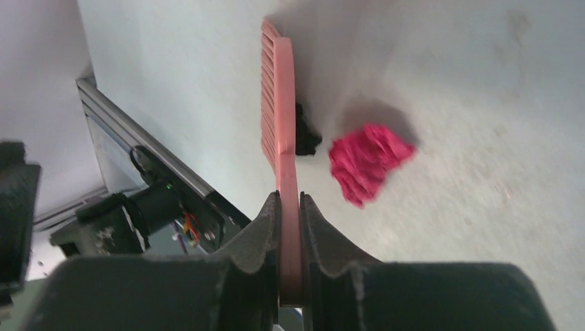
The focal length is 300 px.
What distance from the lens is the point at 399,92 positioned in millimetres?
183

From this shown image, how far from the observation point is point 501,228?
177mm

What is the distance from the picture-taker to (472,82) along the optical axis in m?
0.156

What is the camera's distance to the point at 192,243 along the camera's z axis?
480 mm

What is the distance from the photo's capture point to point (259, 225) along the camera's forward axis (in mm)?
100

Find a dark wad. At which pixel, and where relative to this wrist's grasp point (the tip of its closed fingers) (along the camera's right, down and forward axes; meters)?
(307, 134), offset (0.012, -0.042, 0.093)

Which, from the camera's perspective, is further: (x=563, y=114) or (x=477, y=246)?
(x=477, y=246)

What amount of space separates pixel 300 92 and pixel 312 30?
4.5cm

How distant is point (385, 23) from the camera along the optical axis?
171mm

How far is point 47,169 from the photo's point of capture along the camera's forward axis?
58.9 centimetres

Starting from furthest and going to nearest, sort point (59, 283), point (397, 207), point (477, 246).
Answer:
point (397, 207), point (477, 246), point (59, 283)

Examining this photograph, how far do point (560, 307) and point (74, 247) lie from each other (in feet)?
1.454

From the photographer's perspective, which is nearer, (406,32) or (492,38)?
(492,38)

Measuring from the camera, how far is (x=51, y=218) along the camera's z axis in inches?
25.08

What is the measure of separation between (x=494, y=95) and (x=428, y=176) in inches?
2.42

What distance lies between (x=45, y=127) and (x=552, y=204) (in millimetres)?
718

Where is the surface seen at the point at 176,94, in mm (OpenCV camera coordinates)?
(-137, -83, 344)

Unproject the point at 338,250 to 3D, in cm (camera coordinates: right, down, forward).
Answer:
(1.2, 2.3, 7.9)
